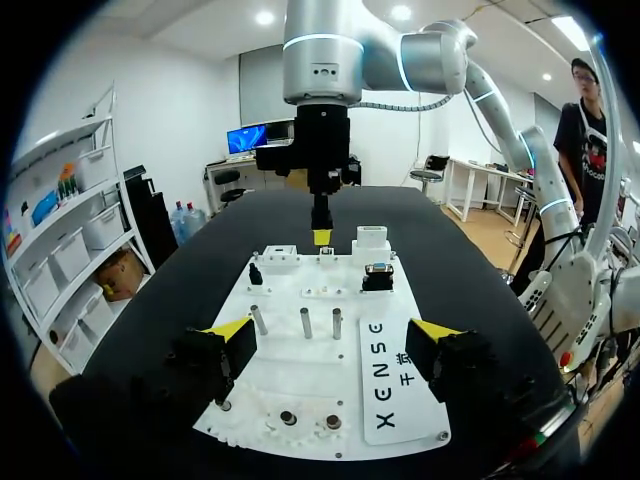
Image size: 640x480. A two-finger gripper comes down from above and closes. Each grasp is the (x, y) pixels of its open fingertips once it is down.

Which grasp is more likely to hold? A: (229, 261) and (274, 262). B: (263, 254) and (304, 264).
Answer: B

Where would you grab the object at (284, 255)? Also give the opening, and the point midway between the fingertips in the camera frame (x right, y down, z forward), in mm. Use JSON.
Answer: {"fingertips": [[256, 262], [306, 260]], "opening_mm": 85, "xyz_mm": [-79, 28, 335]}

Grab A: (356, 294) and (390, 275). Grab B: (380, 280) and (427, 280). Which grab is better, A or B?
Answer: A

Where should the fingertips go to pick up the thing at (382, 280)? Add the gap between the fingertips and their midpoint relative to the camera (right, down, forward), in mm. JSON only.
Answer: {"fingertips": [[351, 285], [402, 284]], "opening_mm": 67, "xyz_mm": [61, 52, 263]}

